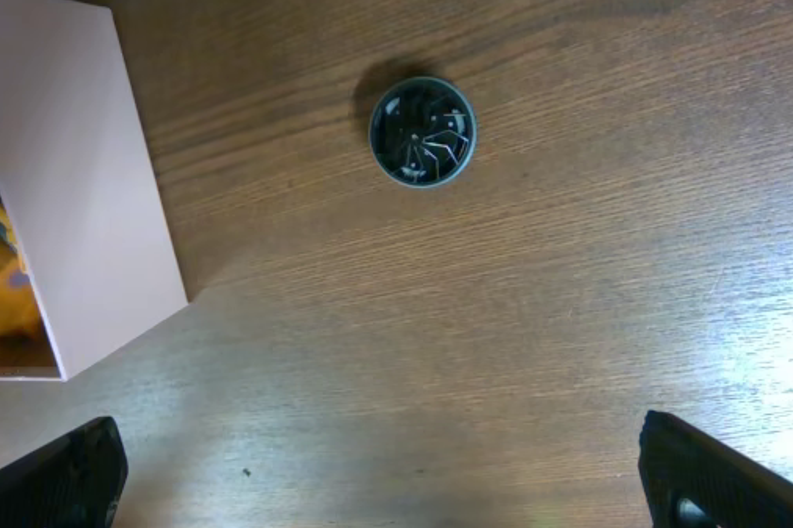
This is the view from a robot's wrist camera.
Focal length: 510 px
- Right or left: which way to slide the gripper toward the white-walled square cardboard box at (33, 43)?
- Left.
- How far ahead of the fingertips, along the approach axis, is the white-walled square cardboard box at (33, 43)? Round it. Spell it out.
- Nineteen centimetres.
